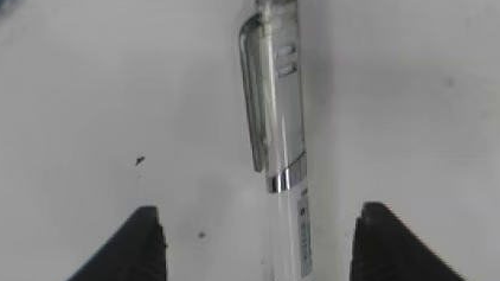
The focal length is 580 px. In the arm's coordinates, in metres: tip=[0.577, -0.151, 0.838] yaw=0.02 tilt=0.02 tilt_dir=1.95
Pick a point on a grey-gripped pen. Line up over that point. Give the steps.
Grey-gripped pen: pixel (286, 229)
Going straight down, the gripper lands at: (254, 139)
Error right in the image ~ 0.008 m
Error up in the image ~ -0.027 m
Image right, in the arm's axes = (cos(yaw), sin(yaw)) = (cos(0.02), sin(0.02)) = (1.000, 0.020)
Image up, in the arm's axes = (-sin(yaw), cos(yaw)) = (-0.020, 1.000)
Move = error right * image right + error up * image up = 0.008 * (1.000, 0.020) + (-0.027) * (-0.020, 1.000) = (0.009, -0.027) m
Target = tip + move = (0.577, -0.151) + (0.009, -0.027) = (0.586, -0.178) m
Distance to move = sqrt(0.009**2 + (-0.027)**2) = 0.028 m
Lined up before the move (within 0.02 m)? 0.028 >= 0.02, so no
